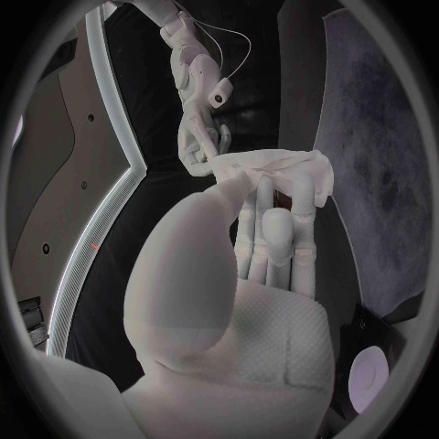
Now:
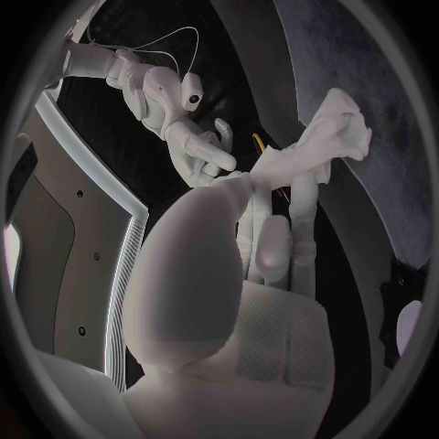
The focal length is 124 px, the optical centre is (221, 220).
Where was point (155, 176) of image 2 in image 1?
[165, 142]
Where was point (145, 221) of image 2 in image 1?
[141, 179]
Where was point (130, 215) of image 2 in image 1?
[128, 165]
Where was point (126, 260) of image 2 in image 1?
[111, 204]
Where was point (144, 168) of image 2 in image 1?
[158, 129]
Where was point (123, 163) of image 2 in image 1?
[141, 113]
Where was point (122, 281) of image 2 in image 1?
[99, 222]
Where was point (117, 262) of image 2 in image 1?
[101, 201]
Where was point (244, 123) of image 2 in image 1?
[263, 141]
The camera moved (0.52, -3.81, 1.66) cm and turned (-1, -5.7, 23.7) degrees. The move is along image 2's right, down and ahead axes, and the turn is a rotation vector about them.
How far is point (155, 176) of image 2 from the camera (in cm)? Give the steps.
In image 1: (165, 142)
Lens distortion: too large to triangulate
Depth ≈ 121.2 cm
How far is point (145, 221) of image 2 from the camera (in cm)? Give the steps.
In image 1: (141, 179)
Lens distortion: too large to triangulate
Depth ≈ 144.8 cm
